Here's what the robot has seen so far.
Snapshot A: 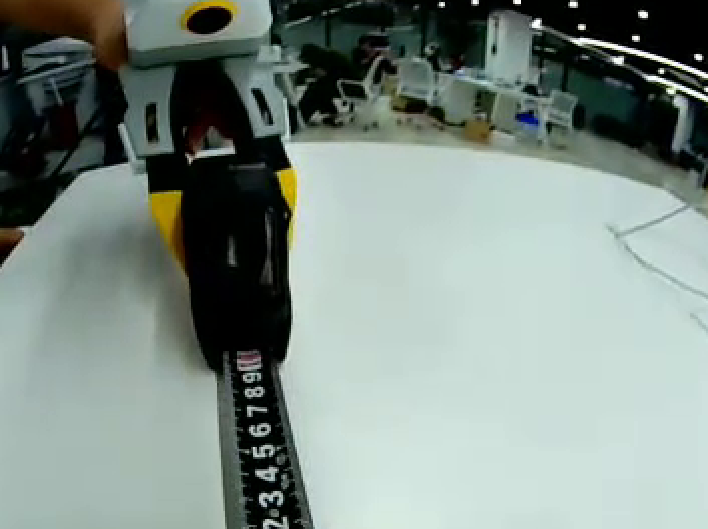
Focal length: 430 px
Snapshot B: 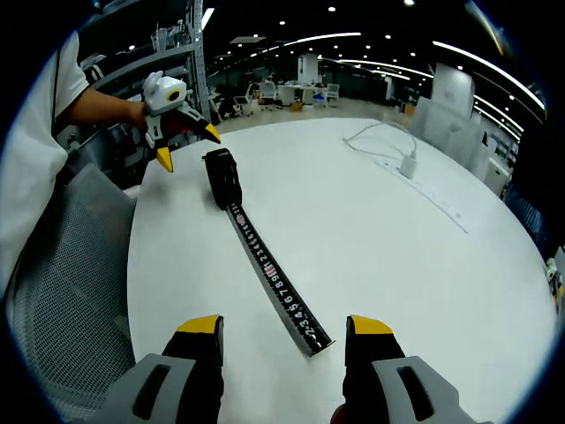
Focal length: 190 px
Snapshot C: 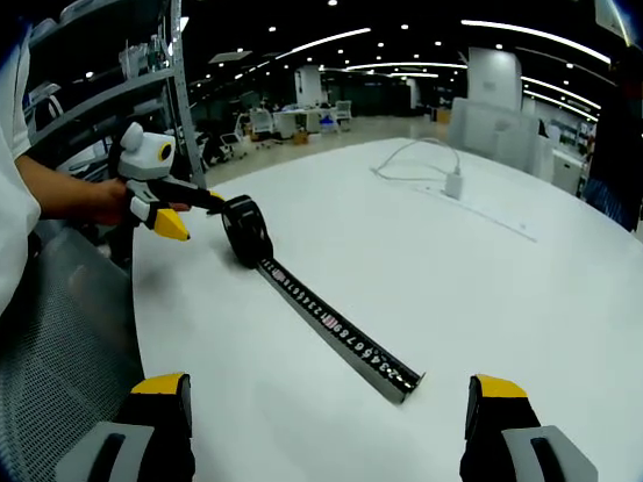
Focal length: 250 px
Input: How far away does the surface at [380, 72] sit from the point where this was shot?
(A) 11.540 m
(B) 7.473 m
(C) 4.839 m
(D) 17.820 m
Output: C
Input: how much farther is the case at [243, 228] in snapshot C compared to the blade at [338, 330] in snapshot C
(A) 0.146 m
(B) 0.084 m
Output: B
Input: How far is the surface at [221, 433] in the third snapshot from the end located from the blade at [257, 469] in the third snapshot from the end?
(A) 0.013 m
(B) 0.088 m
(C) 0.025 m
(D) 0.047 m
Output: C
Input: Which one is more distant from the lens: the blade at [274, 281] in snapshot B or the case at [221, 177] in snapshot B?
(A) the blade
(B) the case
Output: B
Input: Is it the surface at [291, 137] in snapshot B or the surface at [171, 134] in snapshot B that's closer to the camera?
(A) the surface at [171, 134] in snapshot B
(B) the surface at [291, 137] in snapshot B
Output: A
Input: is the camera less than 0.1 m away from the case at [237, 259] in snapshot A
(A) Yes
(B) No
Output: B
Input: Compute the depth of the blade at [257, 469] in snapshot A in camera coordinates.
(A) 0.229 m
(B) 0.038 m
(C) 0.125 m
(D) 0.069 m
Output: C
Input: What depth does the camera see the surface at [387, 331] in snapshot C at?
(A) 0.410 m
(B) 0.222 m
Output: B
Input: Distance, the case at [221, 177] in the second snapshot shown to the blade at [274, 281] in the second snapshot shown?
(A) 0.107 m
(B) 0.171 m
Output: B
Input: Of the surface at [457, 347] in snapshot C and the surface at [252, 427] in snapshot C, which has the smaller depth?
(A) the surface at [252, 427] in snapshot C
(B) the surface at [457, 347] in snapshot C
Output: A
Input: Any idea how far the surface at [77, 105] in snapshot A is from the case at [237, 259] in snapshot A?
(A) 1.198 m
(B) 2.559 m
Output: A
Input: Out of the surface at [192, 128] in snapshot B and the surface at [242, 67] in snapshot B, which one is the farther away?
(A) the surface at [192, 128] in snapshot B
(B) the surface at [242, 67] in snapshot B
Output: B
